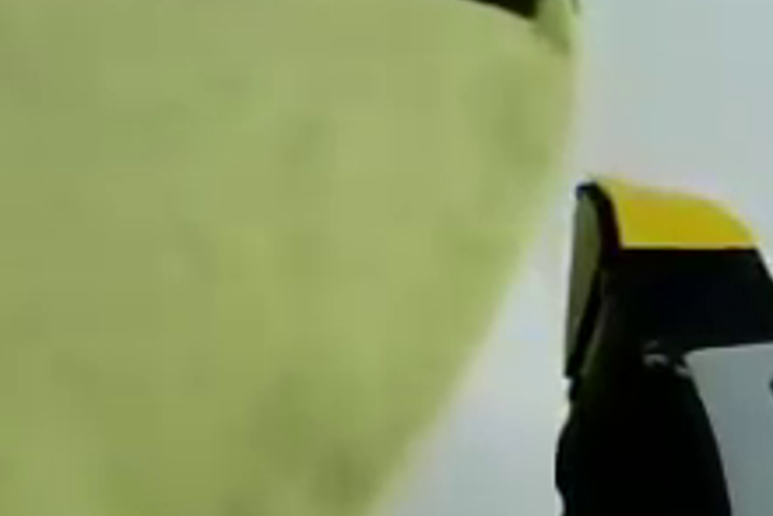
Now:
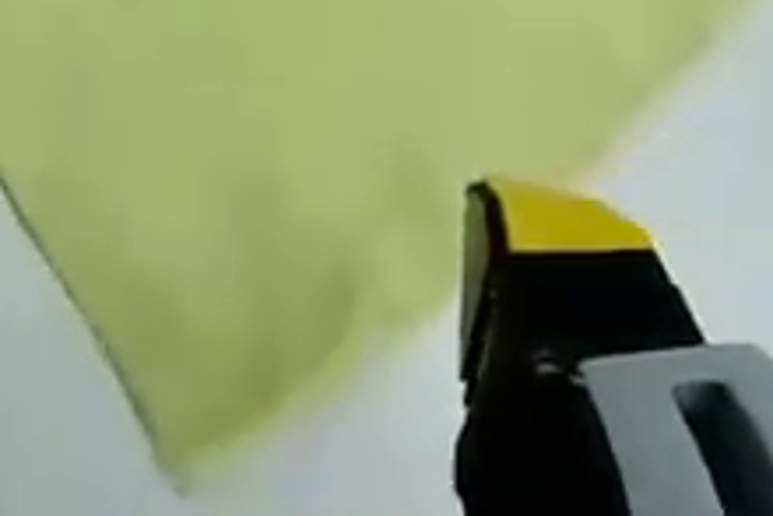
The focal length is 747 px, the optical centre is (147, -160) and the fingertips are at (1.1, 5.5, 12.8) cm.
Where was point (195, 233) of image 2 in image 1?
out of view
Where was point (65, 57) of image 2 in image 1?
out of view
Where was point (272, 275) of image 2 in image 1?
out of view
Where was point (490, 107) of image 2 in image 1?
[334, 328]
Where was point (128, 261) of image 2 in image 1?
out of view
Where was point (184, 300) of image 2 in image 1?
out of view
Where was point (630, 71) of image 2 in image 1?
[471, 231]
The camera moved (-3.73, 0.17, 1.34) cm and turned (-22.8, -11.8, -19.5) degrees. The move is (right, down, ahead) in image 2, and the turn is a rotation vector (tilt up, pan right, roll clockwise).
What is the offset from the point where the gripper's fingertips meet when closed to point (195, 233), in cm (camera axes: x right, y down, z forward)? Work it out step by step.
Same point in image 1: out of view, so can't triangulate
Depth by eye ≈ 14.9 cm
Right of the camera ≈ 1.1 cm
Down from the camera ≈ 8.7 cm
From the fingertips = (right, down, depth) - fingertips = (1.1, 8.7, 14.9) - (1.1, 5.5, 12.8) = (0.0, 3.2, 2.1) cm
If I closed now, would that point be between the fingertips? no
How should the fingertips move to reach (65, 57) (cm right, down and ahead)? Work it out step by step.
Same point in image 1: out of view, so can't triangulate
Depth by eye ≈ 18.0 cm
Right of the camera ≈ -2.1 cm
Down from the camera ≈ 5.4 cm
From the fingertips = (right, down, depth) - fingertips = (-2.1, 5.4, 18.0) - (1.1, 5.5, 12.8) = (-3.2, -0.1, 5.2) cm
If I closed now, would that point be between the fingertips? no
